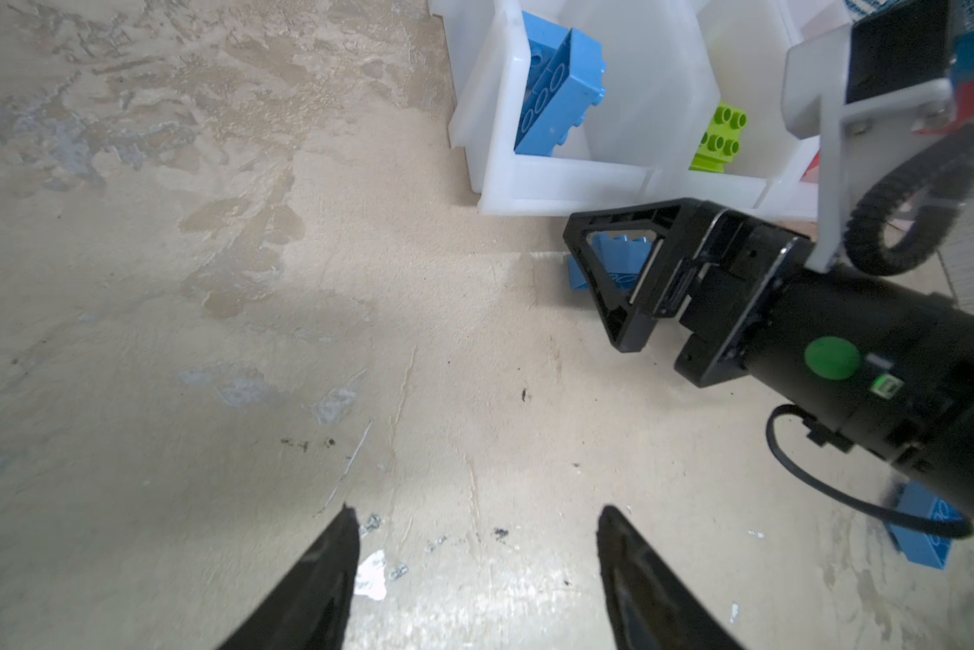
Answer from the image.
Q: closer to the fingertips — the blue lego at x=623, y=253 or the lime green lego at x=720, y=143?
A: the blue lego
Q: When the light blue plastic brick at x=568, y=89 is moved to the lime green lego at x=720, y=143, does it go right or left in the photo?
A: right
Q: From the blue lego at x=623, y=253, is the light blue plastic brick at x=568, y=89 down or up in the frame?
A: up
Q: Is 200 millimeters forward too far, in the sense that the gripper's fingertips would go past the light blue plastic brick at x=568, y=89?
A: yes
